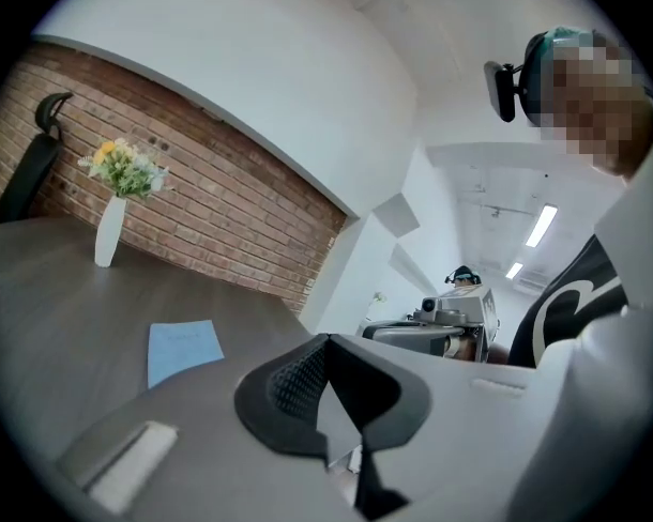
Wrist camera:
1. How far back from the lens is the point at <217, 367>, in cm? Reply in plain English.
The range from the camera to the point at <217, 367> is 27.2 cm.
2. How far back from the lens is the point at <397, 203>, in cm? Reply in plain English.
The range from the camera to the point at <397, 203> is 89.7 cm.
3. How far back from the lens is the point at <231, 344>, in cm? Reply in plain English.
The range from the camera to the point at <231, 344> is 36.5 cm.
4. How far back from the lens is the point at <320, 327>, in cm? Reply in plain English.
The range from the camera to the point at <320, 327> is 95.5 cm.
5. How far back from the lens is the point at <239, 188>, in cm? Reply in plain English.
The range from the camera to the point at <239, 188> is 66.6 cm.
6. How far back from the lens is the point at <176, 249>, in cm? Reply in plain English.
The range from the camera to the point at <176, 249> is 56.3 cm.
